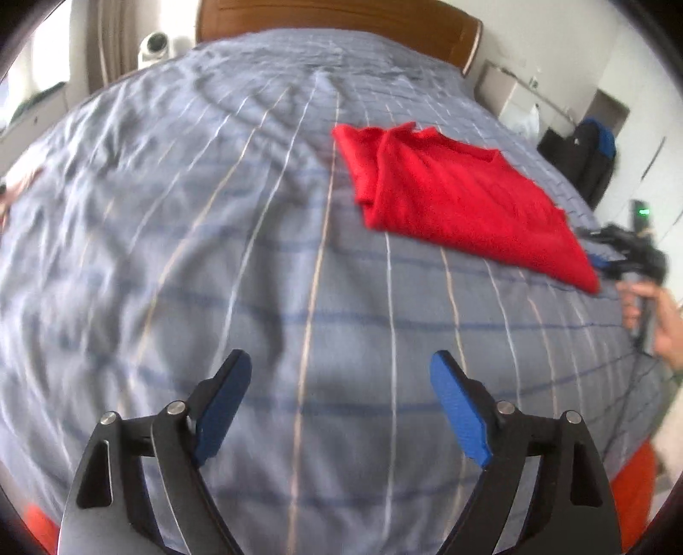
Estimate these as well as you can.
Along the camera's viewing axis, the spot at column 344, row 343 is 13.6 centimeters out.
Looking at the spot at column 140, row 286 and the spot at column 207, row 480, the one further back is the spot at column 140, row 286.
The picture puts the spot at column 147, row 291 at a depth of 12.7 centimeters.
The spot at column 511, row 150 is at a depth of 46.2 centimeters.
The distance from the spot at column 511, row 150 to the spot at column 140, row 286 is 69.5 centimeters.
